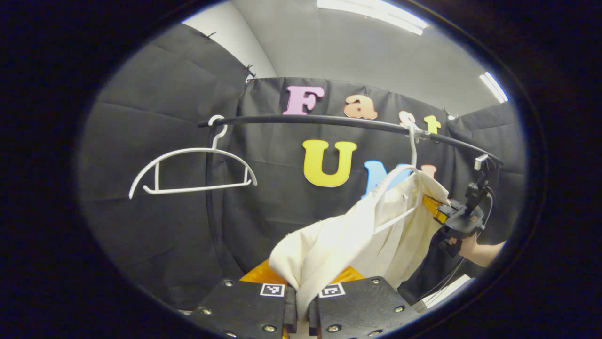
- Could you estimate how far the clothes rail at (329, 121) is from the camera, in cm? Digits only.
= 26.6
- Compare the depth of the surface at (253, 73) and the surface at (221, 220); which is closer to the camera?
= surface at (221, 220)
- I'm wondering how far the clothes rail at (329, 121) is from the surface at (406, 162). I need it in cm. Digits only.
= 87.4
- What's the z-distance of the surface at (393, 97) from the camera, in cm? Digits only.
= 84.3
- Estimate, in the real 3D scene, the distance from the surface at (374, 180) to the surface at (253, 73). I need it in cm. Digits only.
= 158.5
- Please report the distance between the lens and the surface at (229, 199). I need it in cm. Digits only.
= 90.3
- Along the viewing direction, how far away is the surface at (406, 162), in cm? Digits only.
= 83.4
